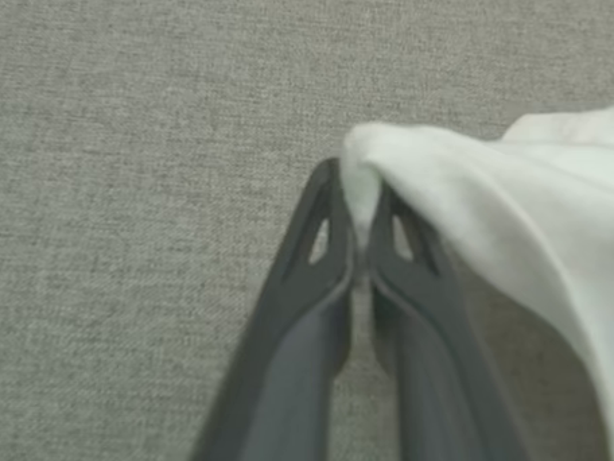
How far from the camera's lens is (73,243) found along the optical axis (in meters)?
0.15

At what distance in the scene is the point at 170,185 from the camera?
16.2 cm

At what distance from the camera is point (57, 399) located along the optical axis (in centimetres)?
13.7

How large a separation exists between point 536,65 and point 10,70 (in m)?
0.15

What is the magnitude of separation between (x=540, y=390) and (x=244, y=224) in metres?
0.07

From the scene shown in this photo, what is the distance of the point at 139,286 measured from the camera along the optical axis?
0.488 ft

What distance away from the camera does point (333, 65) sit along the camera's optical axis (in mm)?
187

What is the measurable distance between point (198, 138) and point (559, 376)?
102mm

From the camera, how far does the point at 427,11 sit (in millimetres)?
204

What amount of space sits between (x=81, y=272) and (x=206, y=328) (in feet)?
0.10

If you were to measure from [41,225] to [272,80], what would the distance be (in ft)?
0.23

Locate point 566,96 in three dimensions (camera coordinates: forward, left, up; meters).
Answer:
(0.187, -0.076, 0.039)

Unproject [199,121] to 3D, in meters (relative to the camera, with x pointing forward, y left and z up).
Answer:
(0.172, 0.028, 0.029)

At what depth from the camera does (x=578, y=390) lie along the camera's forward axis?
0.14m

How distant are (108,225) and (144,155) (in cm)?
2.1

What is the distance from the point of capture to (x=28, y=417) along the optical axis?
13.5 centimetres

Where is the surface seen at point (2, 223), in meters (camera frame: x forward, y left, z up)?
(0.153, 0.069, 0.002)

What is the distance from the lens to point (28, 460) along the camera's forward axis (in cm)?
13.1
